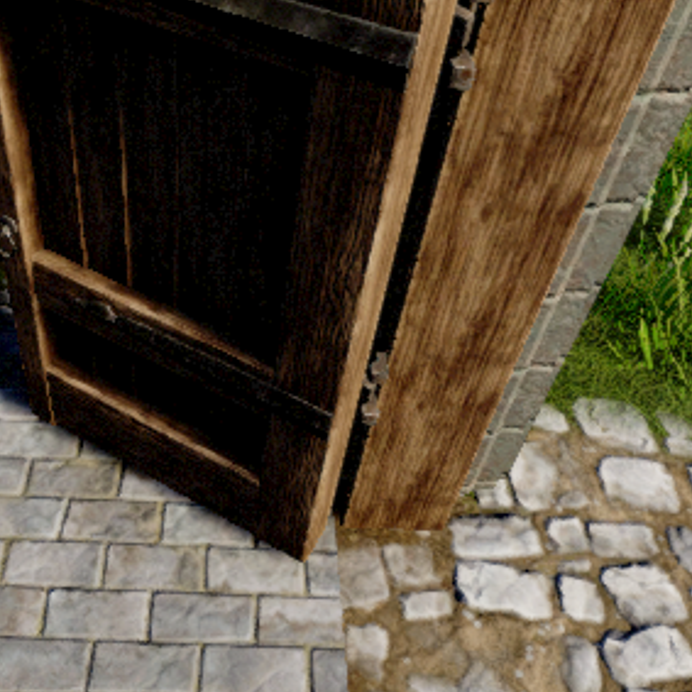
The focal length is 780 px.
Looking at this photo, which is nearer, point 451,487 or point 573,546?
point 451,487

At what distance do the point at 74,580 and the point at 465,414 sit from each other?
1.54 meters

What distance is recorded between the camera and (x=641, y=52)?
6.05 ft

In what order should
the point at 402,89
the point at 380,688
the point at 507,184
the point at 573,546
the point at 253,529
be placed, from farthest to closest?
the point at 573,546
the point at 253,529
the point at 380,688
the point at 507,184
the point at 402,89

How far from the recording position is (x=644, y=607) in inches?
126

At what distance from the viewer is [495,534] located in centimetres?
332

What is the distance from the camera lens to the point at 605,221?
246 cm

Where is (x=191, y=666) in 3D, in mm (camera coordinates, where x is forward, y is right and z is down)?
(2709, -546, 1091)

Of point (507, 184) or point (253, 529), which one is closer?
point (507, 184)

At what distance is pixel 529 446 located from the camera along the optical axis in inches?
144

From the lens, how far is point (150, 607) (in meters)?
2.82

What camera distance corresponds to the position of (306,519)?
2805mm

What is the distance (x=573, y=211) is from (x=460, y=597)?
1.62 meters

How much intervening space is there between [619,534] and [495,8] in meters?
2.39

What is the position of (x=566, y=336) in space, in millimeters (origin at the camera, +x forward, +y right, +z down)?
(2820, 735, -46)

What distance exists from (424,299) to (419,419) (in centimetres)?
56

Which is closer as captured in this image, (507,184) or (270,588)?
(507,184)

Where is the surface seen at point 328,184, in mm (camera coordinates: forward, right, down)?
(1863, -51, -392)

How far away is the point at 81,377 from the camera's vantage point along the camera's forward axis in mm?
2984

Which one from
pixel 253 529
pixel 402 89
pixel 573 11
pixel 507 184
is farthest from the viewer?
pixel 253 529

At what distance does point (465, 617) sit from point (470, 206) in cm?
166

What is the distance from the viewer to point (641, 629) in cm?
315

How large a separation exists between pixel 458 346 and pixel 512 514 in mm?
1181
